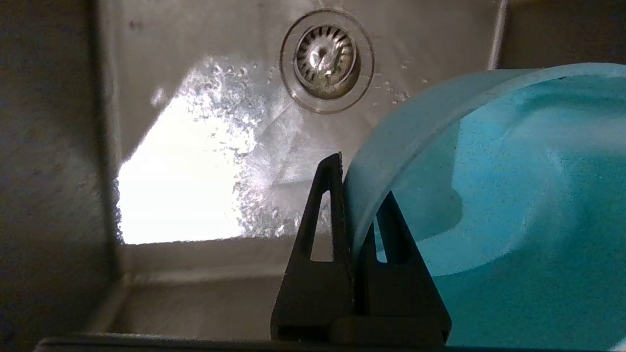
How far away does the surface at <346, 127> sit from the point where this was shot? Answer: Roughly 0.396 m.
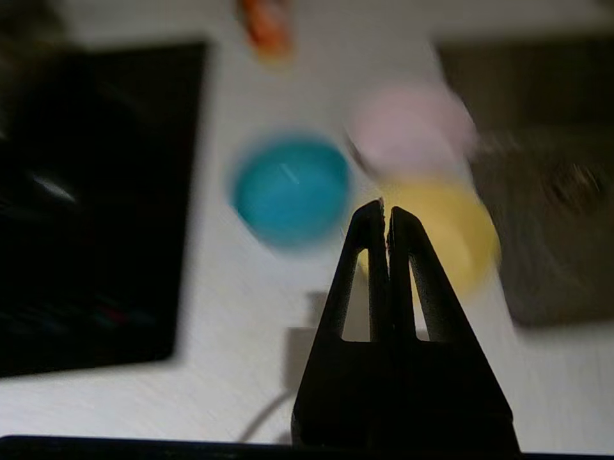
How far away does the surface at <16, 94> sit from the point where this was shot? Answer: Roughly 0.519 m.
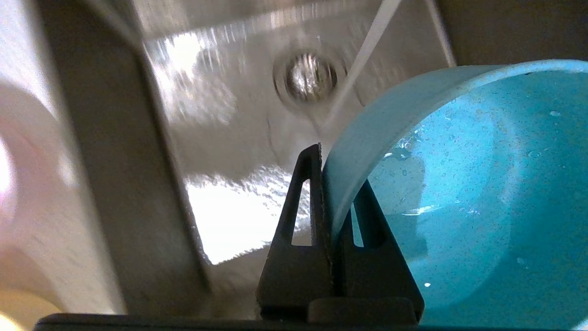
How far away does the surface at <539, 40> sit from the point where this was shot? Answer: Roughly 0.361 m.
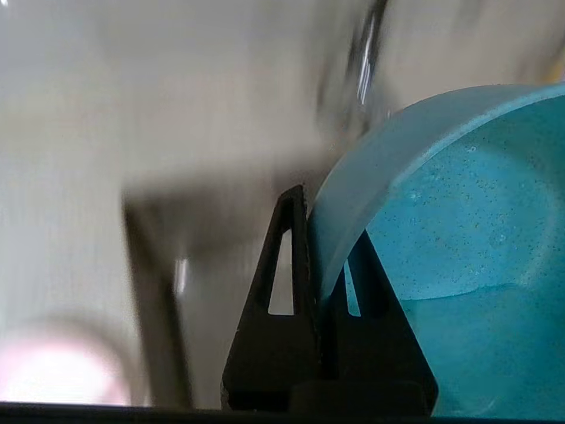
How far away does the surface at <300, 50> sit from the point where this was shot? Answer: Roughly 0.482 m.
